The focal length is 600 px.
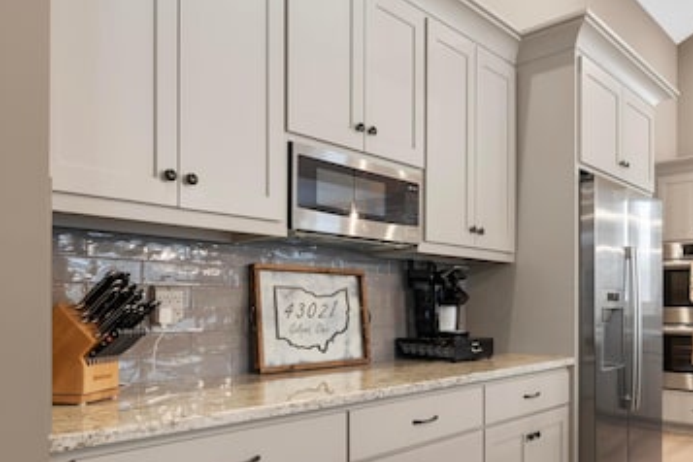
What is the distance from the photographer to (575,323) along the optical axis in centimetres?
271

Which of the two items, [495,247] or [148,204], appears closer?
[148,204]

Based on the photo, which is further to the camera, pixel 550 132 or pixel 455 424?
pixel 550 132

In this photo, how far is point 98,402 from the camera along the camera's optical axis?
5.43 ft

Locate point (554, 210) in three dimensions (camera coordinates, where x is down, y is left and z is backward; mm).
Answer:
(-103, -1016, -2849)

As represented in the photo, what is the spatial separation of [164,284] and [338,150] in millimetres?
752

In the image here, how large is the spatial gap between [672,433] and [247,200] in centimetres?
466

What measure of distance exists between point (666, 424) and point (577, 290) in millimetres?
3123

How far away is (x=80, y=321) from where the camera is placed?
1696 millimetres

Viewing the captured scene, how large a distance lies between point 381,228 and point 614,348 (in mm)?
1409

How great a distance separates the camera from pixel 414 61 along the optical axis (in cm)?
259

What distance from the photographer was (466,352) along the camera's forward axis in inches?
101

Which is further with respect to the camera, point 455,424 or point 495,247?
point 495,247

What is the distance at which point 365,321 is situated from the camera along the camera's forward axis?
263cm

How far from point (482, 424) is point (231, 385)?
932 millimetres

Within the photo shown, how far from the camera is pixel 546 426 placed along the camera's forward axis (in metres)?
2.54

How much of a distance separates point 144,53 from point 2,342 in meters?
0.90

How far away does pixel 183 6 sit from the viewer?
190 centimetres

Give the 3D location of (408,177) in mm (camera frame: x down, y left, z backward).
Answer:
(-214, -265, -2509)

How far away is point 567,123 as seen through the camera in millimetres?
2855

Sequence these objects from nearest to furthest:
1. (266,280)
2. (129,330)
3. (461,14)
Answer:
(129,330)
(266,280)
(461,14)

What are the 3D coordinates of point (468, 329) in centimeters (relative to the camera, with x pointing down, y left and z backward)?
(52, -65, -311)

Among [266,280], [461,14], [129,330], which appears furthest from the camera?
[461,14]
